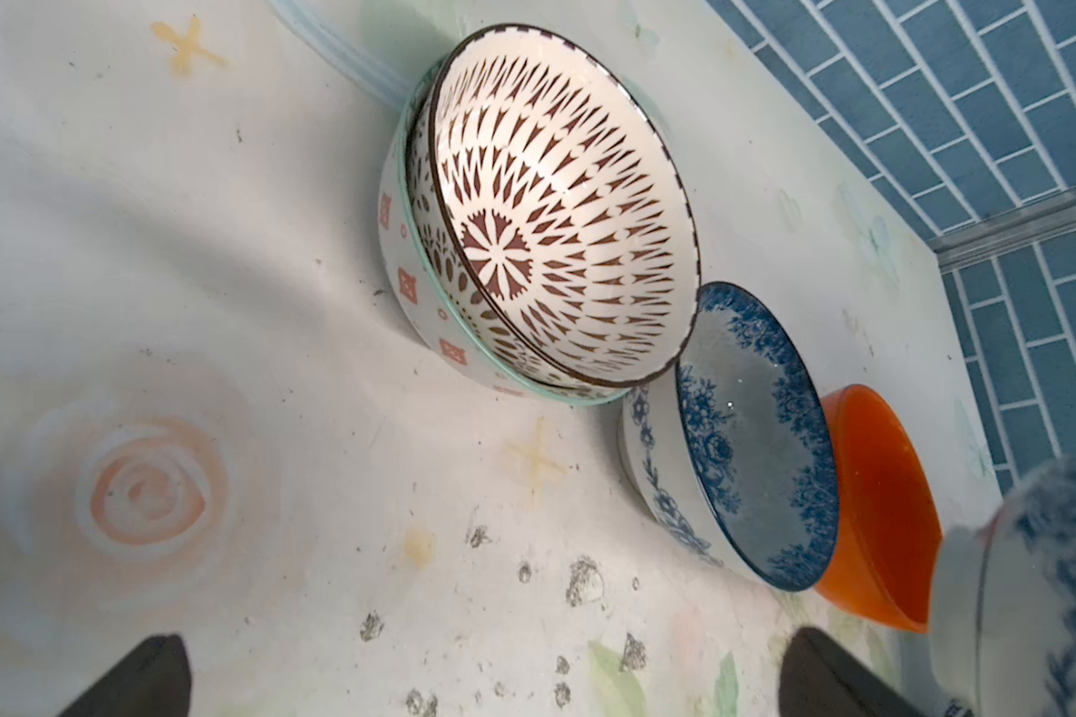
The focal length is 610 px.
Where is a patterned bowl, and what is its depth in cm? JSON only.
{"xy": [545, 188], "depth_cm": 25.1}
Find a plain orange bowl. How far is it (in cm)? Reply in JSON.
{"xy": [887, 515], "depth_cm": 32.4}
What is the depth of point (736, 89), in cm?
51.7
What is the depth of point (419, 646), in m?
0.190
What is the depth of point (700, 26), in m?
0.507
